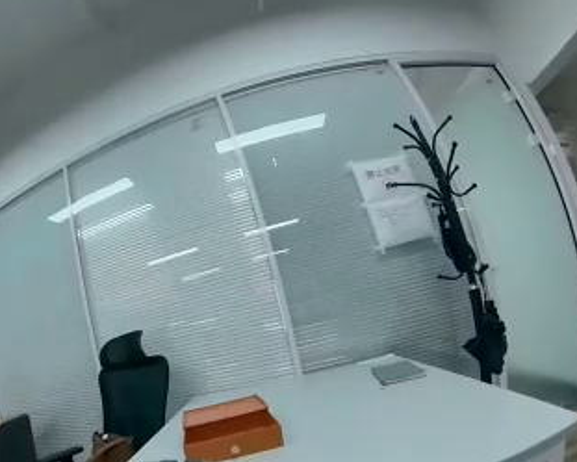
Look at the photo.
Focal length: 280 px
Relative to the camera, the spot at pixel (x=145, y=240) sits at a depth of 1.456 m.
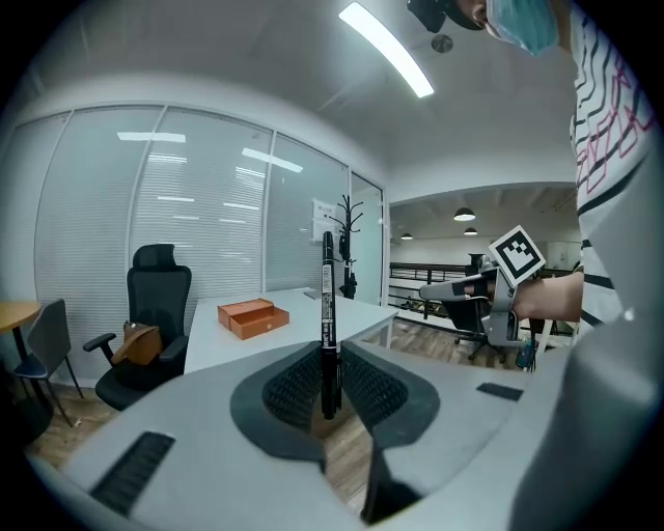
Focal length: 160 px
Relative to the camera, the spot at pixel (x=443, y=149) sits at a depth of 2.020 m.
